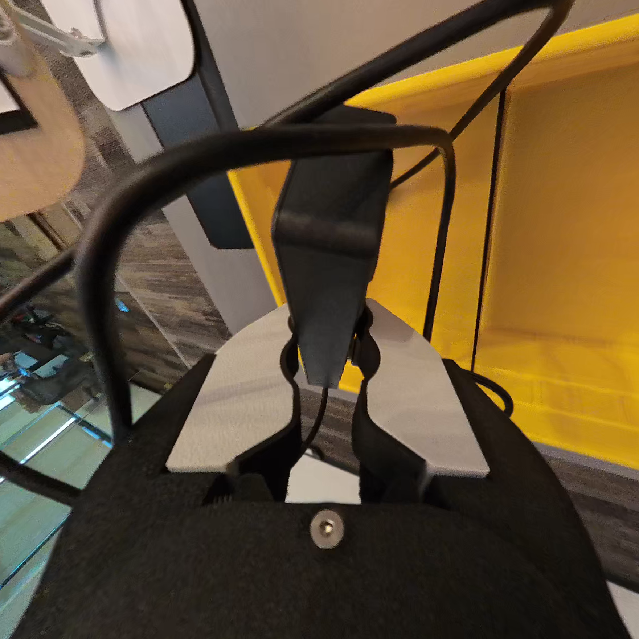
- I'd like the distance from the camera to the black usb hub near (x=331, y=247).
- 0.059 metres.
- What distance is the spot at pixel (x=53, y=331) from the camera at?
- 4.553 metres.
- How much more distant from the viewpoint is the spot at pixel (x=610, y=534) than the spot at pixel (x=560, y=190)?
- 1.282 metres.
